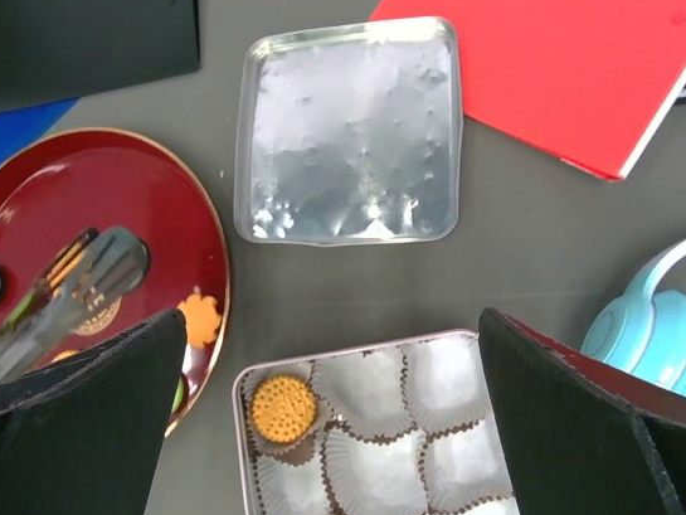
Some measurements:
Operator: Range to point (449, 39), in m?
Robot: 0.395 meters
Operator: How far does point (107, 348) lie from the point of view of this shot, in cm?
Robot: 10.8 centimeters
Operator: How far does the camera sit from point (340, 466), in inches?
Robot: 13.8 inches
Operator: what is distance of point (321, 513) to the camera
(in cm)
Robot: 36.3 centimeters
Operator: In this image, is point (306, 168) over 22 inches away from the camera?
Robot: Nope
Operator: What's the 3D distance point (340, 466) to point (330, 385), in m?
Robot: 0.056 meters
